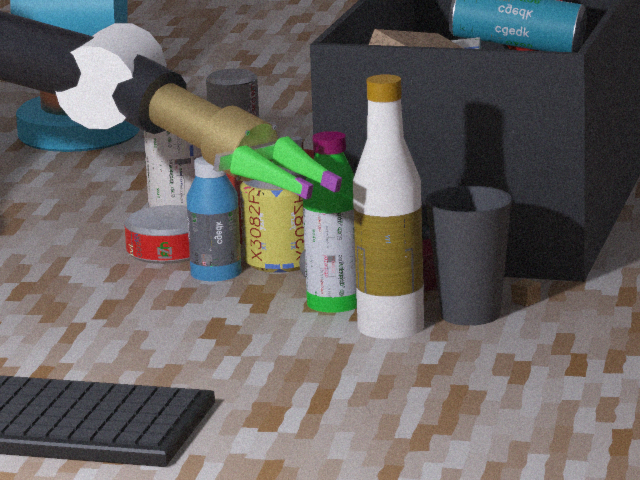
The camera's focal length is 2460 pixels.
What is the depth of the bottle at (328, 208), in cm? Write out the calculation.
Actual size ≈ 16.7 cm
Edge pixels: (327, 131), (330, 312)
Size in the image = √((330 − 327)² + (312 − 131)²) = 181 px
Distance = focal length × actual size / size in the image = 2460 × 16.7 / 181 = 227.0 cm
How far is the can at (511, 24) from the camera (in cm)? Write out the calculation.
Actual size ≈ 13.8 cm
Edge pixels: (449, 22), (585, 27)
Size in the image = √((585 − 449)² + (27 − 22)²) = 136 px
Distance = focal length × actual size / size in the image = 2460 × 13.8 / 136 = 249.6 cm
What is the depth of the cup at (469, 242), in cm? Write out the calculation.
Actual size ≈ 12.8 cm
Edge pixels: (469, 186), (469, 325)
Size in the image = 325 − 186 = 139 px
Distance = focal length × actual size / size in the image = 2460 × 12.8 / 139 = 226.5 cm
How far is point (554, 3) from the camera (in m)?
2.490
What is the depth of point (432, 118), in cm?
229.6
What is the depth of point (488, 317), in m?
2.213
